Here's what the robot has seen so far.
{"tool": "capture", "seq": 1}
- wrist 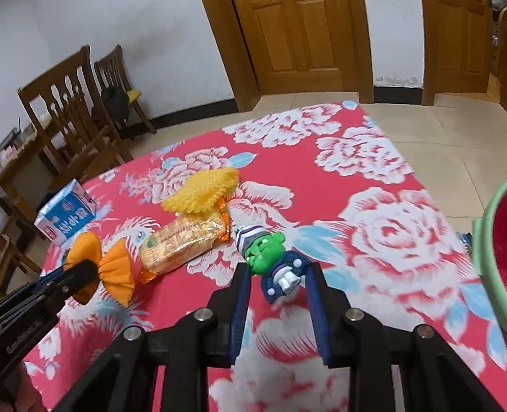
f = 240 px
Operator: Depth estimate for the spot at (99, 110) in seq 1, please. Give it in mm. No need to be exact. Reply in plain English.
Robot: Maybe 949 mm.
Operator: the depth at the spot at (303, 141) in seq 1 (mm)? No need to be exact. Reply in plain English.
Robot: It's roughly 293 mm from the lens.
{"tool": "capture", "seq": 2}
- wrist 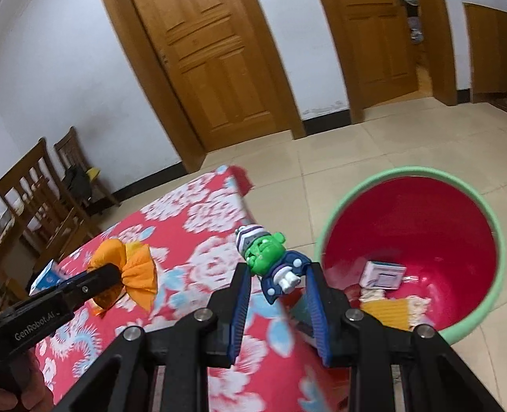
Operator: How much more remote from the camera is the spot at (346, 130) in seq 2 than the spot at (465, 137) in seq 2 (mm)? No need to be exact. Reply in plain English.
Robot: The spot at (346, 130) in seq 2 sits 518 mm further back.
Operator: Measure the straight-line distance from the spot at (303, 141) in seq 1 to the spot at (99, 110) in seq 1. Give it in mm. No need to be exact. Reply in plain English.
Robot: Looks like 1127 mm.
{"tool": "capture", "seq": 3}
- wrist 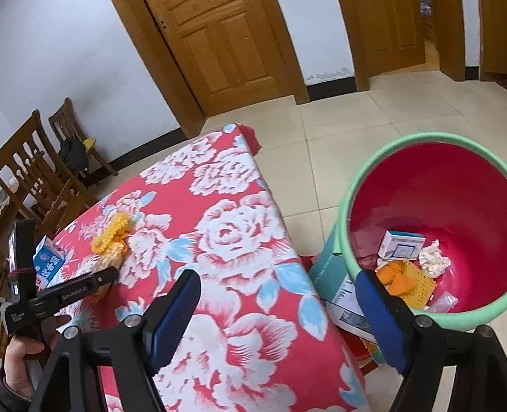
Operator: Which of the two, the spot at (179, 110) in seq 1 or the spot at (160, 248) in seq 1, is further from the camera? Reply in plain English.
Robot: I'd go with the spot at (179, 110) in seq 1.
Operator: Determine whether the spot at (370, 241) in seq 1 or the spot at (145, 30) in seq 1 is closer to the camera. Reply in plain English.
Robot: Going with the spot at (370, 241) in seq 1.
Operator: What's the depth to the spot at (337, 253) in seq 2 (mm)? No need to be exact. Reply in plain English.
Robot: 341 mm from the camera.
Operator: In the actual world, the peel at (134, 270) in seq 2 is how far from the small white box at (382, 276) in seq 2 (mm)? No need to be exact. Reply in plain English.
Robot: I get 409 mm.
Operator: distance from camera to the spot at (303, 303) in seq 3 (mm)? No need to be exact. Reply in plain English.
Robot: Roughly 178 mm.
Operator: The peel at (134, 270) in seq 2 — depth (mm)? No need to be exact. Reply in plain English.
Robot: It's about 181 mm away.
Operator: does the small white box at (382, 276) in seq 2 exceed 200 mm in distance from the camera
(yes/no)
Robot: Yes.
